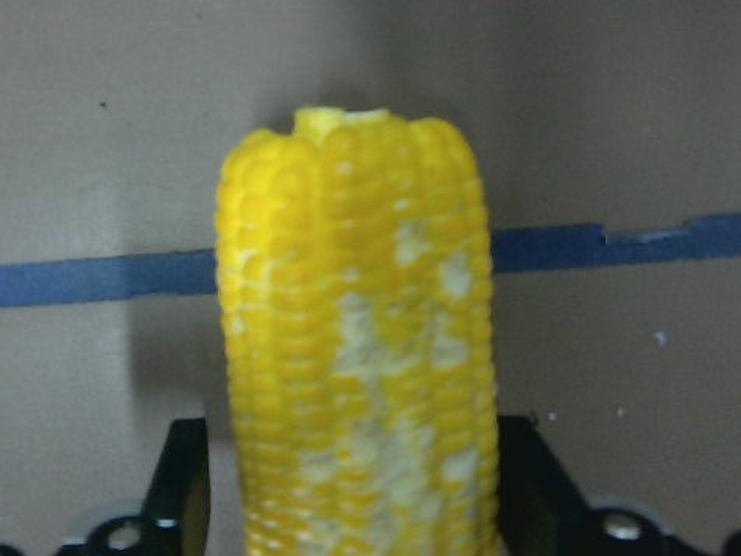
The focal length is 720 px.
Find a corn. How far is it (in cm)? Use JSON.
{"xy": [354, 240], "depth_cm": 11.4}
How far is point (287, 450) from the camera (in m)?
0.12
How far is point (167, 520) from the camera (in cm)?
11.6
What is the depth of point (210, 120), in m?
0.17
